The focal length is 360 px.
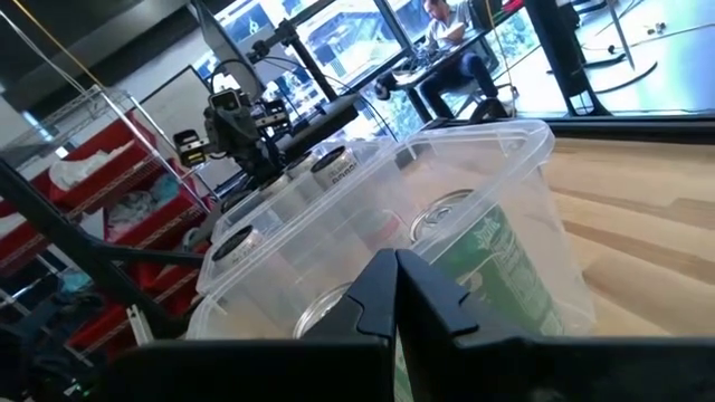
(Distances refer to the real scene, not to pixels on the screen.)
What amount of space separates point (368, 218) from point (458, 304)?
0.913 ft

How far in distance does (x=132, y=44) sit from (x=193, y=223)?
198.5cm

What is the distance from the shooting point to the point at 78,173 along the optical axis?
218.5 cm

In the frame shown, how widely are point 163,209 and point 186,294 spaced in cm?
58.3

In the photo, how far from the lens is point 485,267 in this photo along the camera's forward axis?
20.3cm

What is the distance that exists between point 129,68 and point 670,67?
4.169m

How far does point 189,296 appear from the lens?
7.827 ft

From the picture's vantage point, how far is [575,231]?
1.100 feet

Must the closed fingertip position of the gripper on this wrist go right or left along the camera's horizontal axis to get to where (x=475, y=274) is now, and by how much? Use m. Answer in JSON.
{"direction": "right", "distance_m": 0.052}

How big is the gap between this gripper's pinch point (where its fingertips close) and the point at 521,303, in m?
0.143

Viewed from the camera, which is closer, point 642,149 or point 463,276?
point 463,276

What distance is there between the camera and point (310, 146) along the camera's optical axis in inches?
47.91

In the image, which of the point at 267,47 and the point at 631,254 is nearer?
the point at 631,254

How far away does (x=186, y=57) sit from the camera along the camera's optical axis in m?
3.357

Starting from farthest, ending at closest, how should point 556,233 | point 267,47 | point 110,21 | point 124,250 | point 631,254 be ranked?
1. point 110,21
2. point 267,47
3. point 124,250
4. point 631,254
5. point 556,233

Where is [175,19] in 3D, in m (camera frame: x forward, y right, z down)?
(3.285, -1.722, -1.675)

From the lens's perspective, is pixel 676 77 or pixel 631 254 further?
pixel 676 77

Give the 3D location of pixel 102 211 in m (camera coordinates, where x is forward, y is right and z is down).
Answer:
(2.293, -1.673, 0.059)

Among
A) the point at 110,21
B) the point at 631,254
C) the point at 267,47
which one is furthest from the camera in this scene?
the point at 110,21

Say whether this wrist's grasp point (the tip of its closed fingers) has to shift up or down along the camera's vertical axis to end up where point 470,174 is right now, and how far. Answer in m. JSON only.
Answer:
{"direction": "up", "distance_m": 0.040}

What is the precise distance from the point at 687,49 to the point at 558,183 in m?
2.819

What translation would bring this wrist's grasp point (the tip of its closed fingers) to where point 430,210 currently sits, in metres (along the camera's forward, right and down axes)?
(0.148, 0.037, -0.013)

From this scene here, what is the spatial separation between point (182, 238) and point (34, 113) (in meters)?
1.978

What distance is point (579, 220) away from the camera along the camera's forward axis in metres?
0.343

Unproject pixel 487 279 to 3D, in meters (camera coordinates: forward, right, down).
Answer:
(0.205, 0.070, 0.044)

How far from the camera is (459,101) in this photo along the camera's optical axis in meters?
3.149

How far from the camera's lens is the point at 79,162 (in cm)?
228.9
